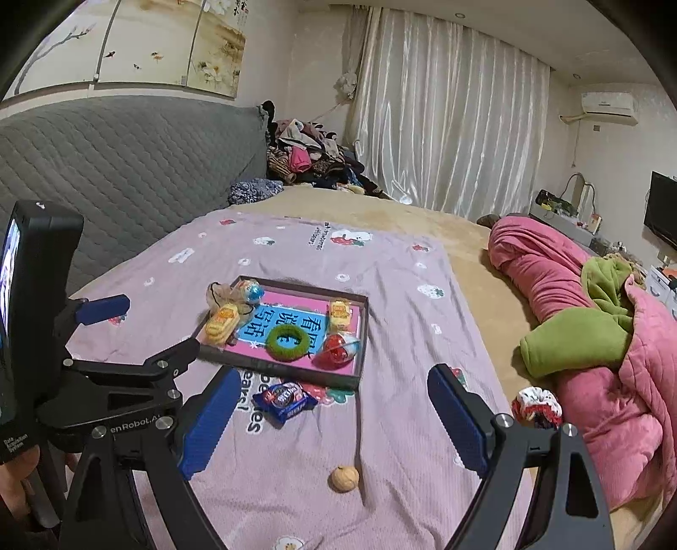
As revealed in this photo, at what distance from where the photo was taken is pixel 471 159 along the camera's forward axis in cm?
217.3

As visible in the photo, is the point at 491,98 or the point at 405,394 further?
the point at 491,98

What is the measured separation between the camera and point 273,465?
26.6 cm

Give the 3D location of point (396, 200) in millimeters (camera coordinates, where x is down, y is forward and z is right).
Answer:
(-896, 2286, 569)

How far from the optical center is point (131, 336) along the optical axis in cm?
39.3

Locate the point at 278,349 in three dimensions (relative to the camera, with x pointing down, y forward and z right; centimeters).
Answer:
(9.0, 42.3, -9.6)

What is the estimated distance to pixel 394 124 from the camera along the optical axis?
2081 mm

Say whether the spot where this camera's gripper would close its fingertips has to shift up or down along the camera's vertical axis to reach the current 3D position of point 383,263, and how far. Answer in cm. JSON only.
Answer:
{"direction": "up", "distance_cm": 13.2}

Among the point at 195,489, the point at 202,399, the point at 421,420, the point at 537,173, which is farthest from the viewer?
the point at 537,173

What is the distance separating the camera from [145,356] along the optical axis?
36.8cm

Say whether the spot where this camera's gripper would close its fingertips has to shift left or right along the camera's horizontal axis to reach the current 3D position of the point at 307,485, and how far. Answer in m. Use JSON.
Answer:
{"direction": "left", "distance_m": 0.035}

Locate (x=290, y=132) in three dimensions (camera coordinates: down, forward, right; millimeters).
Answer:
(-1305, 1760, -364)

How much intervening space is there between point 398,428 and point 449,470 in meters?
0.100

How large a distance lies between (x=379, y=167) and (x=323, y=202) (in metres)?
1.289

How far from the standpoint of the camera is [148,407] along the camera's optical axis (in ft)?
0.306

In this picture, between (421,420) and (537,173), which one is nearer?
(421,420)

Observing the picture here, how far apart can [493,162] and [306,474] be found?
304.7 centimetres

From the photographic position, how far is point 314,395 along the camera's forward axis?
380 millimetres

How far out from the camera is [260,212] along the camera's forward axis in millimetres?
1102

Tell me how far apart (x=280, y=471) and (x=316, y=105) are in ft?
9.549

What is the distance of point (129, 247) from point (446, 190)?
269.3 cm

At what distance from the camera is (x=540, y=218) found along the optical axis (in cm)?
208.9

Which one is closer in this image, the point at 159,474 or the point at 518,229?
the point at 159,474

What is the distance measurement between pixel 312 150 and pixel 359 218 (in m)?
1.025

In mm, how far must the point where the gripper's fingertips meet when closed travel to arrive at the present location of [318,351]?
336

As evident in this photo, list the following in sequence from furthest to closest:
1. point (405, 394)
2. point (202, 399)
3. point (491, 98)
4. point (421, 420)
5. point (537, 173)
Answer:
point (537, 173) → point (491, 98) → point (405, 394) → point (421, 420) → point (202, 399)

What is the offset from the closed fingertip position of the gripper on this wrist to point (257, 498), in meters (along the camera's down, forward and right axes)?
(0.196, 0.092, -0.091)
